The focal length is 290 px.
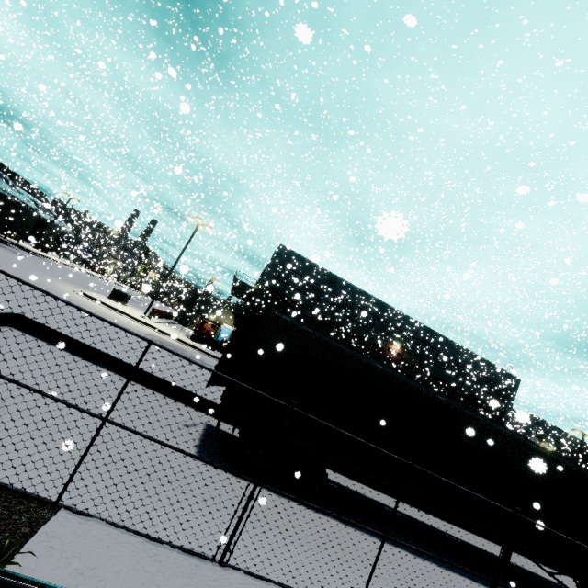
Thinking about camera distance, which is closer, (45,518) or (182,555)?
(45,518)

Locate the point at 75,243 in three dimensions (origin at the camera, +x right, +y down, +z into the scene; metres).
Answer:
(-50.70, -11.63, 68.31)

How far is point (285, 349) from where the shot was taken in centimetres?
759

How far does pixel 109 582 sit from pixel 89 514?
1.01 m

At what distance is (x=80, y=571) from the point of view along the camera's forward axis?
2.66 metres

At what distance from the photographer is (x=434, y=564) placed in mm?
7574

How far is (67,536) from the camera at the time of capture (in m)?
2.96

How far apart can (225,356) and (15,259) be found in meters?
26.0

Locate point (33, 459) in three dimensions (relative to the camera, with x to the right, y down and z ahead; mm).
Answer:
(-3461, 2203, 3906)

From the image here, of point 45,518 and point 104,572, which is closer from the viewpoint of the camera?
point 104,572

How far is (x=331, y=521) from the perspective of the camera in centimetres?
711

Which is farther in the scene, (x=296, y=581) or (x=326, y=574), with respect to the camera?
(x=326, y=574)

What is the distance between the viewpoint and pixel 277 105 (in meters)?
7.98

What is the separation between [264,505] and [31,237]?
12601 mm

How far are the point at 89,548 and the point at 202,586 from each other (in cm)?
123

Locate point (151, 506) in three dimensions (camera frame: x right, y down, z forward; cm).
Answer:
(-200, 298, 411)

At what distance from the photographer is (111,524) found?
344cm

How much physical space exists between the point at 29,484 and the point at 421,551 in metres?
5.27

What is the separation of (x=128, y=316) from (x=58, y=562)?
23052mm

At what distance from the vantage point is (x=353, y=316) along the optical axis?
39469 mm

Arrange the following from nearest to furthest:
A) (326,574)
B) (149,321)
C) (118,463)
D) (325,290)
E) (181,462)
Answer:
(326,574), (118,463), (181,462), (149,321), (325,290)

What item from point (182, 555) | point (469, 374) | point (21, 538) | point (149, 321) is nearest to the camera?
point (21, 538)

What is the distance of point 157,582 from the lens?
9.59ft
